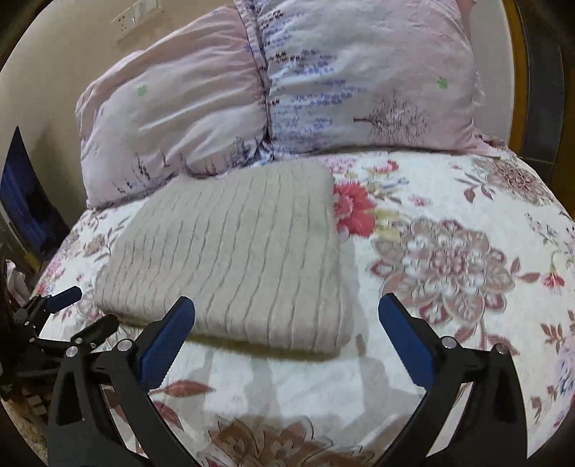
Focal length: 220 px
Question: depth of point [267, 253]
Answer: 149 millimeters

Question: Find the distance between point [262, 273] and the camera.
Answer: 139 millimeters

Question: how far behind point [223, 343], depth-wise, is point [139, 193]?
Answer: 258 millimeters

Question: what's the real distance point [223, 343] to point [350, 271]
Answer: 109 millimeters

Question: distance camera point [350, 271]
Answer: 166 millimeters

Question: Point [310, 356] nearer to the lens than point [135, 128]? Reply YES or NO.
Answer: YES

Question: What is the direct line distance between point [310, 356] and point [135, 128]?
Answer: 429 millimeters

